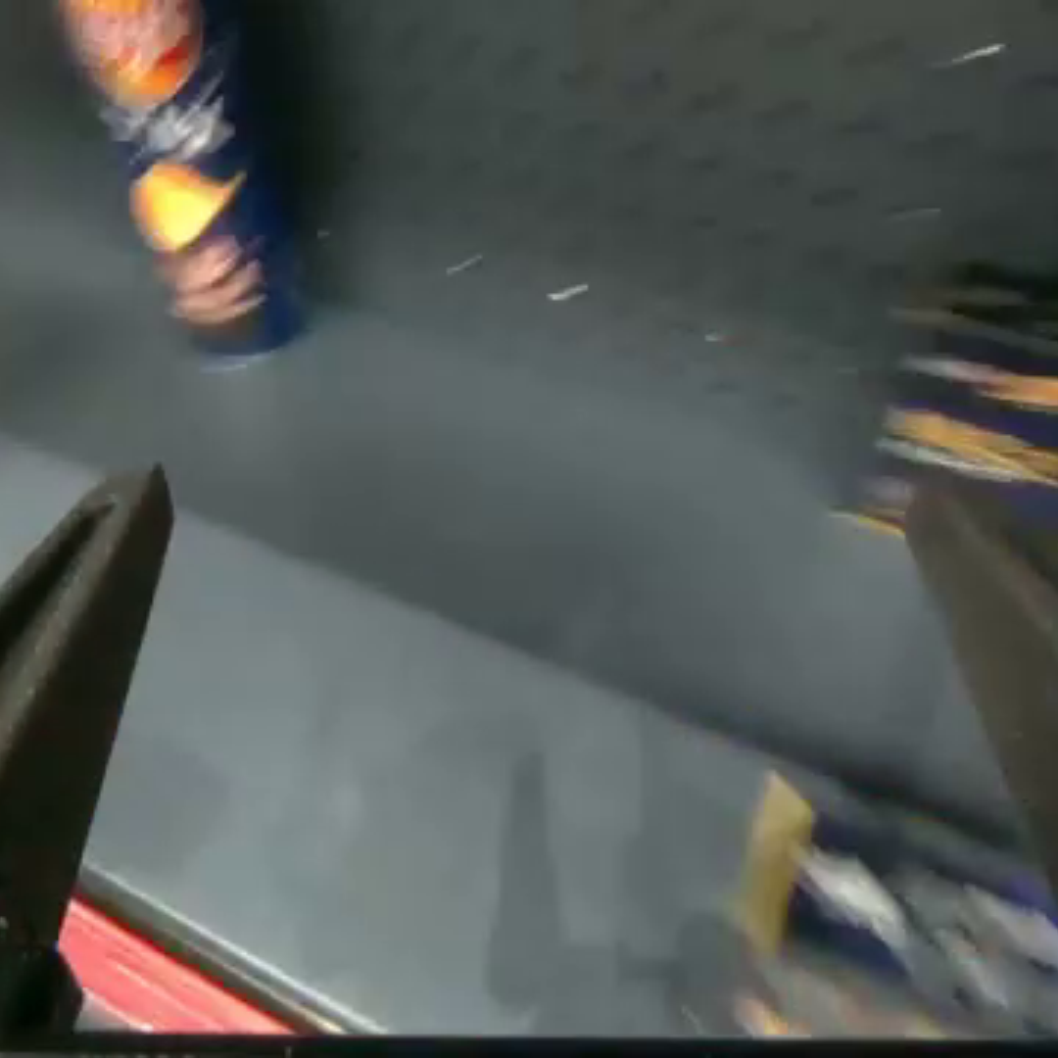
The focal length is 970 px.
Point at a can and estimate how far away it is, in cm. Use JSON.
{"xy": [160, 45], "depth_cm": 39.4}
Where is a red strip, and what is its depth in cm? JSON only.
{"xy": [151, 988], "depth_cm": 31.1}
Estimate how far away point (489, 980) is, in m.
0.298
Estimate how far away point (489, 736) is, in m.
0.351
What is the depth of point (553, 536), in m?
0.407
